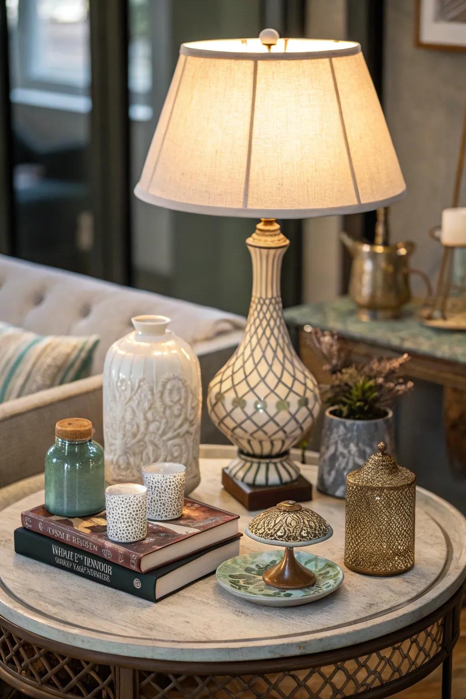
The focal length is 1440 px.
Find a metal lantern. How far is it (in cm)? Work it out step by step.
Pixel: (379, 517)
Edge pixels: (378, 574), (382, 442)
Size in pixels = √((382 - 378)² + (574 - 442)²) = 132 px
True size ≈ 16.9 cm
Distance = focal length × true size / size in pixels = 1440 × 16.9 / 132 = 184.4 cm
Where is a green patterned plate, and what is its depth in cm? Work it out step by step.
Pixel: (268, 595)
Edge pixels: (216, 577), (342, 580)
Size in pixels = √((342 - 216)² + (580 - 577)²) = 126 px
True size ≈ 15.8 cm
Distance = focal length × true size / size in pixels = 1440 × 15.8 / 126 = 180.6 cm
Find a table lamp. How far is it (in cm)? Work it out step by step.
Pixel: (267, 173)
Edge pixels: (271, 29), (275, 501)
Size in pixels = √((275 - 271)² + (501 - 29)²) = 472 px
True size ≈ 61.5 cm
Distance = focal length × true size / size in pixels = 1440 × 61.5 / 472 = 187.6 cm
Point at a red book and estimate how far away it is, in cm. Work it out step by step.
Pixel: (147, 550)
Edge pixels: (23, 525), (237, 533)
Size in pixels = √((237 - 23)² + (533 - 525)²) = 214 px
True size ≈ 27.3 cm
Distance = focal length × true size / size in pixels = 1440 × 27.3 / 214 = 183.7 cm
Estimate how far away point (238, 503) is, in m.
2.07
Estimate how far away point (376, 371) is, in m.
2.12
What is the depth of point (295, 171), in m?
1.85
